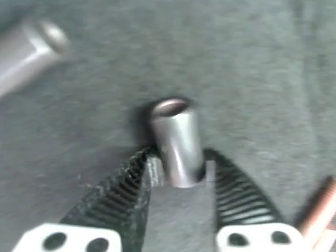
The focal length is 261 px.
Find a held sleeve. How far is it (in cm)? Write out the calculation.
Pixel: (176, 140)
Endpoints: (169, 98), (185, 187)
Size in the image = √((185 − 169)² + (187 − 98)²) = 90 px
Real size ≈ 4.1 cm
Distance from the camera = focal length × real size ÷ size in the image = 261 × 4.1 ÷ 90 = 11.9 cm
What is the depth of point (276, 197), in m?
0.145
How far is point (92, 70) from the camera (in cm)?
11.4
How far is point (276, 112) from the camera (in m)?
0.123
